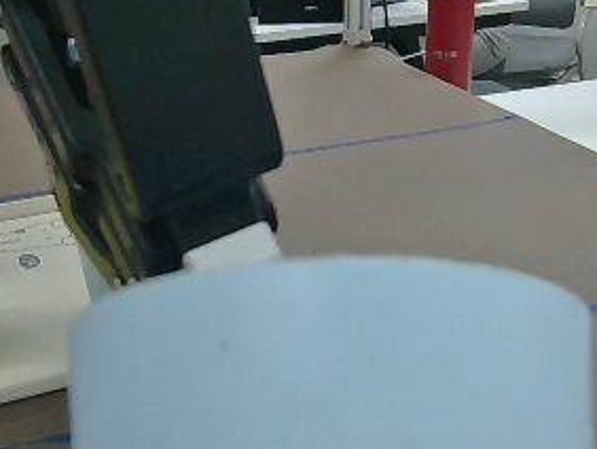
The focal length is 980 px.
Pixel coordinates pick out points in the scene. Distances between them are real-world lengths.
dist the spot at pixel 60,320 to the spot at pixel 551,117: 38.1 in.
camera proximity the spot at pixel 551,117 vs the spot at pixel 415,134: The spot at pixel 415,134.
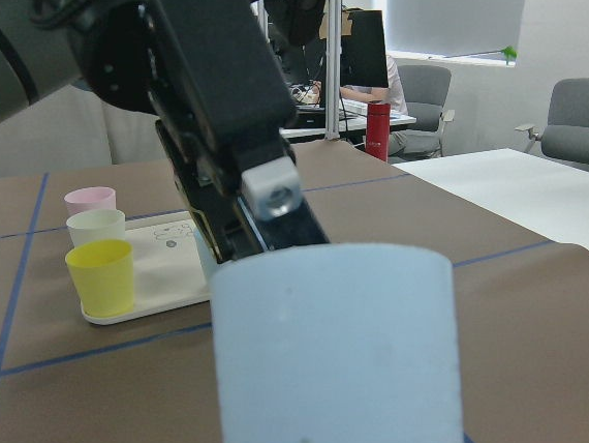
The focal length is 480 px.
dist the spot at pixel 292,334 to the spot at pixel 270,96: 3.7 in.
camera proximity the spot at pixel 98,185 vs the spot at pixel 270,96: The spot at pixel 270,96.
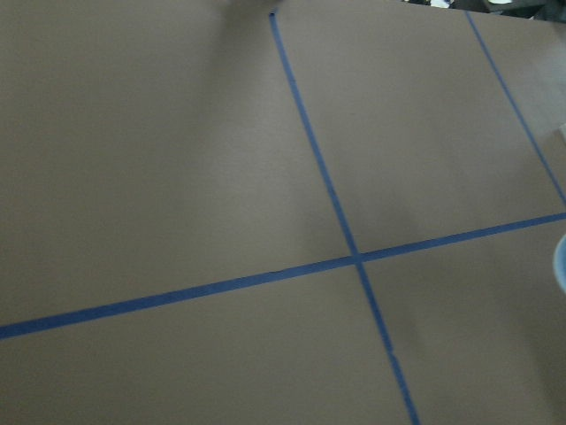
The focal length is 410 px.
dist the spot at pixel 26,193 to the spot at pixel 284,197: 9.6 in.
